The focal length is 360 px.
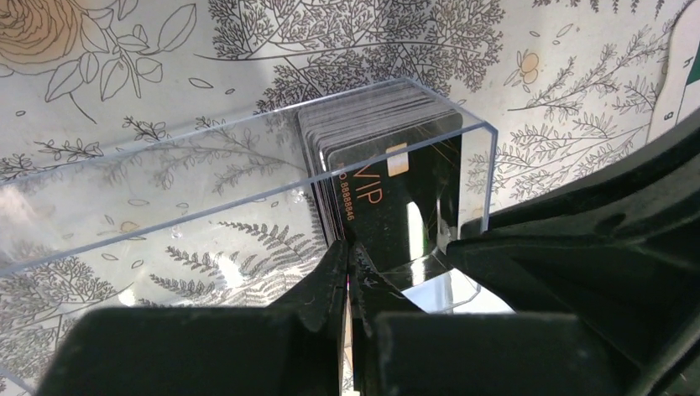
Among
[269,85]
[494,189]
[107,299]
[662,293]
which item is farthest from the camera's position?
[494,189]

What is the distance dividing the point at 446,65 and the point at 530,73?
5.1cm

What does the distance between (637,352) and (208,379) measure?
11.9 centimetres

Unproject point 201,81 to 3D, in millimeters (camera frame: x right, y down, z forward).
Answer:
(-59, -46, 142)

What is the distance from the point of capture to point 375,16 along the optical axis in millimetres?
149

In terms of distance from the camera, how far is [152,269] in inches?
7.17

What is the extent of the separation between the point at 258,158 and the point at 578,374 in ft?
0.506

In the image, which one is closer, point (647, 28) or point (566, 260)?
point (566, 260)

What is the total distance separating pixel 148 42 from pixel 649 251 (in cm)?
16.6

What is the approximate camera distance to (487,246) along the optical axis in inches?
5.37

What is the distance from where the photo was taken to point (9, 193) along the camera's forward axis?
0.143 metres

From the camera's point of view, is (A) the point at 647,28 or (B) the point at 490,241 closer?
(B) the point at 490,241

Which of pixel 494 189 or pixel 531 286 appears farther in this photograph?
pixel 494 189

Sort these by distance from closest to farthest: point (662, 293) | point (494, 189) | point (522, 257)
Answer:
1. point (662, 293)
2. point (522, 257)
3. point (494, 189)

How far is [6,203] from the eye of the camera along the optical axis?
145mm

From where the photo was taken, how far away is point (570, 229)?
106 mm

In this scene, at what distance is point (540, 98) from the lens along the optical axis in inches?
7.83

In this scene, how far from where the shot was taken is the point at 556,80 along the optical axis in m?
0.195

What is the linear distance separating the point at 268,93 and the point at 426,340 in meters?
0.140

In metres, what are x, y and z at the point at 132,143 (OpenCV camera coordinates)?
(-0.089, -0.022, 0.147)

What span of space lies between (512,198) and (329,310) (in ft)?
0.645

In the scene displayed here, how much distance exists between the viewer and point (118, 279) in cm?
17.9

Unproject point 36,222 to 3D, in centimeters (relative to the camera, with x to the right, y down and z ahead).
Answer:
(-13.3, 1.1, 15.2)
